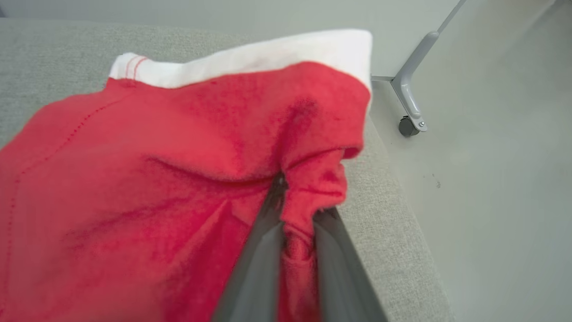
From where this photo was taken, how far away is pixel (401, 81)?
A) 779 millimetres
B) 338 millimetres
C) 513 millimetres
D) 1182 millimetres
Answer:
A
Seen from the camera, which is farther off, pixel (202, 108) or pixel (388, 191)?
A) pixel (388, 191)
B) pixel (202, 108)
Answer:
A
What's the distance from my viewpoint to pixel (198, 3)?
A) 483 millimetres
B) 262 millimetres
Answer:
A
